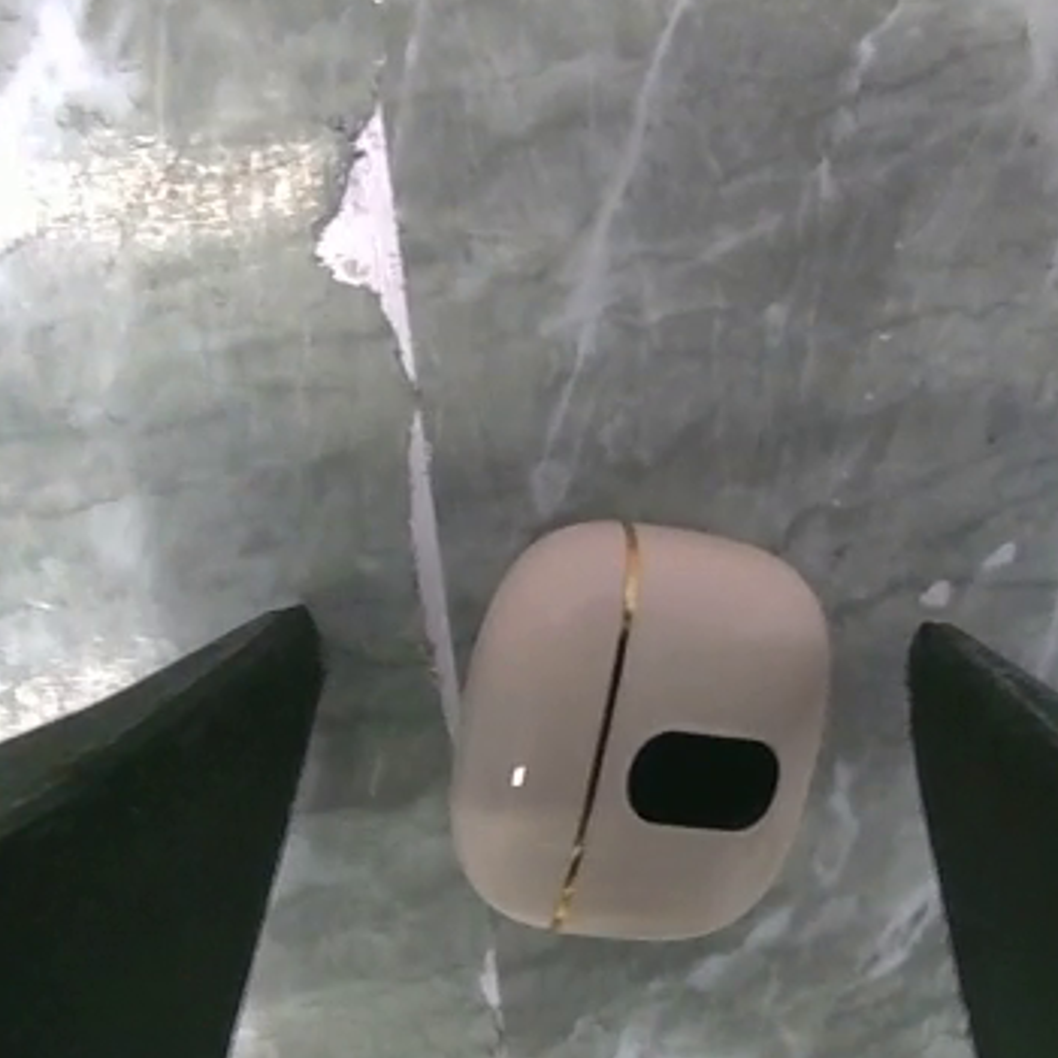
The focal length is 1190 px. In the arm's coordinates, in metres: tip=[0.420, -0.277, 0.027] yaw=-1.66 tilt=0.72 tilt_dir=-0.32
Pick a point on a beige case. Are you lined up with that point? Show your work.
Beige case: pixel (651, 660)
Going straight down, the gripper lands at: (611, 644)
Offset right in the picture ≈ 0.003 m
Offset up in the picture ≈ 0.002 m
Picture right, in the arm's axes = (cos(yaw), sin(yaw)) = (cos(-1.66), sin(-1.66)) = (-0.089, -0.996)
Picture up, in the arm's axes = (-sin(yaw), cos(yaw)) = (0.996, -0.089)
Move = offset right · picture right + offset up · picture up = 0.003 · (-0.089, -0.996) + 0.002 · (0.996, -0.089) = (0.002, -0.003) m
New position = tip + move = (0.420, -0.277) + (0.002, -0.003) = (0.422, -0.280) m
Length of the move = √(0.002² + (-0.003)²) = 0.004 m
Lined up (within 0.02 m)? 0.004 < 0.02, so yes
